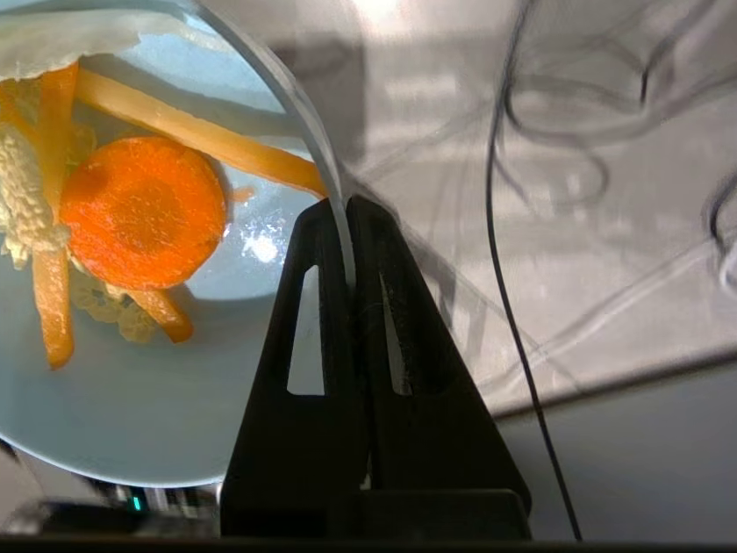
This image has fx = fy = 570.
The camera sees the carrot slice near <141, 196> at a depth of twelve centimetres.
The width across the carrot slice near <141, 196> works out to three centimetres.
